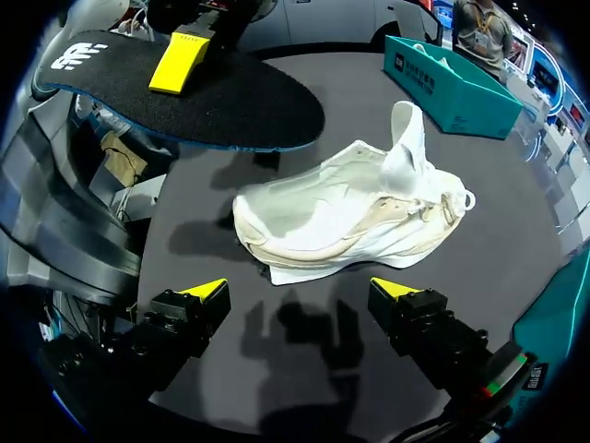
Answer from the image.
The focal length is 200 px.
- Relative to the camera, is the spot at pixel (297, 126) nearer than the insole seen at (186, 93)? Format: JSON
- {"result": false}
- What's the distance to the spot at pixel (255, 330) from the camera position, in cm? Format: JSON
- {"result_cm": 19.4}
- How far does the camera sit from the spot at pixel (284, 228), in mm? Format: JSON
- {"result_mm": 166}
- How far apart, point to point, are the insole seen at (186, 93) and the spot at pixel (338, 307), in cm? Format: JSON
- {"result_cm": 23.7}
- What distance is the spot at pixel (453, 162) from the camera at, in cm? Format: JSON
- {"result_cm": 27.7}
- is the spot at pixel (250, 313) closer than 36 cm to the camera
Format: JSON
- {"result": true}
